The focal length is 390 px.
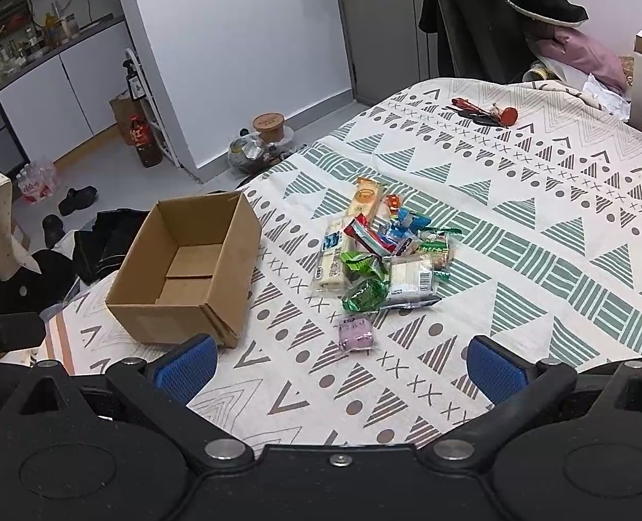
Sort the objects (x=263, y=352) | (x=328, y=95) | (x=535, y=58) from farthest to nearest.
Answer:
(x=328, y=95) → (x=535, y=58) → (x=263, y=352)

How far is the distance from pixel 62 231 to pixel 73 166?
785mm

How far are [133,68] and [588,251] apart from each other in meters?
1.745

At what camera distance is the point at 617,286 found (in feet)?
1.213

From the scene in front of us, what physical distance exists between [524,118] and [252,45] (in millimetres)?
1171

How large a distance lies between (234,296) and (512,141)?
540 mm

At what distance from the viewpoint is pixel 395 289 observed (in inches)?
16.41

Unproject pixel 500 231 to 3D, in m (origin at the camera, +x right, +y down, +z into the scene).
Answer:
(0.238, -0.038, 0.477)

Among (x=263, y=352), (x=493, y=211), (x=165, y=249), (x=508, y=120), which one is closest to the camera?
(x=263, y=352)

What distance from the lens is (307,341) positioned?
0.437 m

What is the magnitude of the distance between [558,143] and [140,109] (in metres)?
1.738

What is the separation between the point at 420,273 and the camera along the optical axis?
42.3 cm

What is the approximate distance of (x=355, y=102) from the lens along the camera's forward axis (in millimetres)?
1853

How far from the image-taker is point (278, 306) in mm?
488

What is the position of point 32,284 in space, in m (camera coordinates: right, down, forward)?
(-1.016, 0.096, 1.092)

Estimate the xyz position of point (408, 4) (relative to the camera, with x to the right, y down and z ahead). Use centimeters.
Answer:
(33.3, -100.2, 126.2)

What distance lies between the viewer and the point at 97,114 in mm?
2091

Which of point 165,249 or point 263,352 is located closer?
point 263,352

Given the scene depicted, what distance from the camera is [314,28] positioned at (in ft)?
4.993

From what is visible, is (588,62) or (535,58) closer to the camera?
(588,62)

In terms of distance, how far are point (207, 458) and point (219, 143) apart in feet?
5.387

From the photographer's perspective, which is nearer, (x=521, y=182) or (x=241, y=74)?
(x=521, y=182)

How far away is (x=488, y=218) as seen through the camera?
50.3cm
